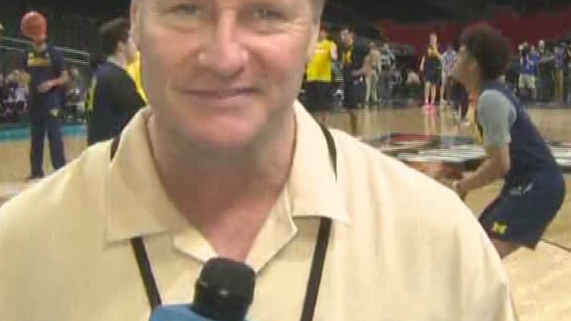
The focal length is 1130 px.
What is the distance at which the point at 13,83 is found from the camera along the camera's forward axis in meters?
21.8

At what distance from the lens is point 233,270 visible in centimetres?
117

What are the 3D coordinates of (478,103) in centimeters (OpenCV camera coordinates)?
(97, -29, 567)

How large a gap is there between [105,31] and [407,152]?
8.30 m

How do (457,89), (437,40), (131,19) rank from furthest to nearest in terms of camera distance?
(437,40)
(457,89)
(131,19)

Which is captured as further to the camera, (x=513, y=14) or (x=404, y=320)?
(x=513, y=14)

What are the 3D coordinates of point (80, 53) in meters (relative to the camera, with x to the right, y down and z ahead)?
(-4.84, -2.54, 26.73)

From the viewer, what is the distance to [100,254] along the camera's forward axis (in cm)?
131

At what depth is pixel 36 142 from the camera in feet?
37.8

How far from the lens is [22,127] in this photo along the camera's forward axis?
20.6 metres

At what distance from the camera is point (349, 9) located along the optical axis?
3775 centimetres

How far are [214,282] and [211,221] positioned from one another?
227 millimetres

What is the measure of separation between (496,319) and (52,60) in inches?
397

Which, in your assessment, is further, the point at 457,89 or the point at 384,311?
the point at 457,89

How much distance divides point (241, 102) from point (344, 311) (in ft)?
0.87

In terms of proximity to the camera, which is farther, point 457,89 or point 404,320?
point 457,89

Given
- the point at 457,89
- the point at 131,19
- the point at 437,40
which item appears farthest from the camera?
the point at 437,40

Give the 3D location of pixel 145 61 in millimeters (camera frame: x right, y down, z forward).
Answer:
(-160, -114, 1301)

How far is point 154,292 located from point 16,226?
19 cm

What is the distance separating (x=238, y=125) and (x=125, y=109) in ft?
18.5

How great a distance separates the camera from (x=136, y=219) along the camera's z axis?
51.9 inches

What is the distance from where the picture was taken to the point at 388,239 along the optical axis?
4.46 feet

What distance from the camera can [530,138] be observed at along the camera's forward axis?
5.83 m
